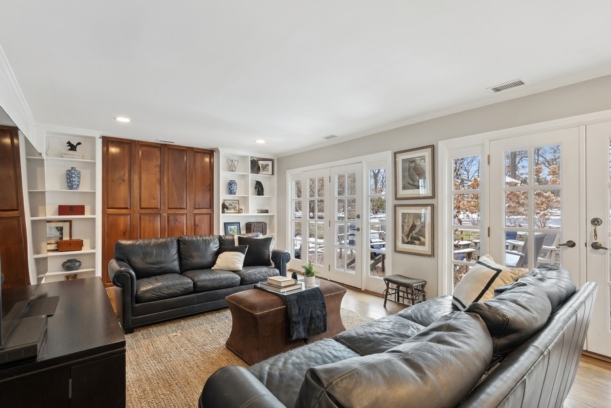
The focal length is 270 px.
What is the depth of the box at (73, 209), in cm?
404.6
